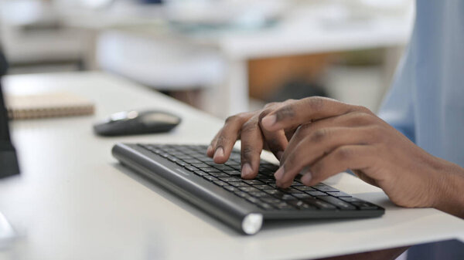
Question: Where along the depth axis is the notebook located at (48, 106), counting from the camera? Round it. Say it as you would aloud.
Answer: One hundred twenty-eight centimetres.

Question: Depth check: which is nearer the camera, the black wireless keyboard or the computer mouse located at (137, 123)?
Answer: The black wireless keyboard.

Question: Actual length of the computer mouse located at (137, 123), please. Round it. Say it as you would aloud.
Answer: Eleven centimetres.

